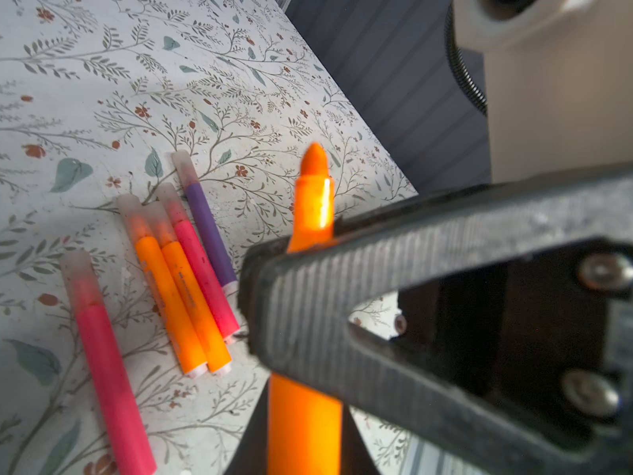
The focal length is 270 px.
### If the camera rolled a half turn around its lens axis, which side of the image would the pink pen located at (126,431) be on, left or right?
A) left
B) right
B) right

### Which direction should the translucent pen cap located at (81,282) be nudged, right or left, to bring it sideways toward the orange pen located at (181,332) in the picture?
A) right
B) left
A) right

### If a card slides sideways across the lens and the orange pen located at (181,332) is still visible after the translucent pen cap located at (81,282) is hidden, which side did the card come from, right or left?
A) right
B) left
B) left

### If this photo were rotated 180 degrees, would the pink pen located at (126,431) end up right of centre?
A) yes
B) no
A) yes

